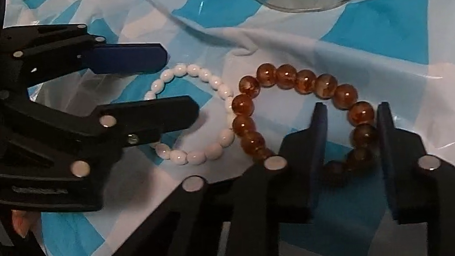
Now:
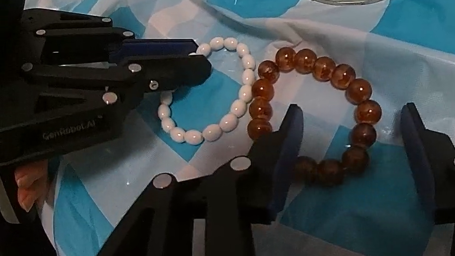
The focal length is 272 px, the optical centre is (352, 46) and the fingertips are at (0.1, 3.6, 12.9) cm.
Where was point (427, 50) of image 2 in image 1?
[375, 56]
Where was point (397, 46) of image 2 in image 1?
[345, 52]
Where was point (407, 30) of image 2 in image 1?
[357, 36]
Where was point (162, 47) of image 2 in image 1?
[132, 56]
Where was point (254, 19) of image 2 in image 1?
[215, 28]
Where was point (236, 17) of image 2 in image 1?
[198, 27]
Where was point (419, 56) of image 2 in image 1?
[365, 63]
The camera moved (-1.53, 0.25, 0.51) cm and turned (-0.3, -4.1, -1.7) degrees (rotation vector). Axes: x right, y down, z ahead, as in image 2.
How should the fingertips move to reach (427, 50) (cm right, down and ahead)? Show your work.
Same point in image 1: (375, 56)
Lens distortion: small
Corrected for the turn = (375, 56) rotated by (0.3, 4.1, 1.7) degrees = (394, 56)
Shift in x = 394 - 427 = -33 px
Pixels from centre = 394 - 352 = 42 px
Depth = (focal length * move right - pixels from centre * move ahead) / shift = (272 * (-1.53) - 42 * 0.51) / (-33) = (-416.16 - 21.42) / (-33) = -437.58 / (-33) = 13.3 cm
Right of the camera: about 3.8 cm
Down from the camera: about 0.2 cm
Offset = (right, down, depth) - fingertips = (3.8, 0.2, 13.3) - (0.1, 3.6, 12.9) = (3.7, -3.4, 0.4) cm
Between the fingers? no
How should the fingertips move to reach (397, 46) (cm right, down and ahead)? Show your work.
Same point in image 1: (345, 52)
Lens distortion: small
Corrected for the turn = (345, 52) rotated by (0.3, 4.1, 1.7) degrees = (364, 51)
Shift in x = 364 - 397 = -33 px
Pixels from centre = 364 - 352 = 12 px
Depth = (focal length * move right - pixels from centre * move ahead) / shift = (272 * (-1.53) - 12 * 0.51) / (-33) = (-416.16 - 6.12) / (-33) = -422.28 / (-33) = 12.8 cm
Right of the camera = (x - centre x) * depth / focal length = (397 - 352) * 12.8 / 272 = 2.1 cm
Down from the camera = (y - centre y) * depth / focal length = (46 - 46) * 12.8 / 272 = 0.0 cm
Offset = (right, down, depth) - fingertips = (2.1, 0.0, 12.8) - (0.1, 3.6, 12.9) = (2.0, -3.6, -0.1) cm
Between the fingers? no
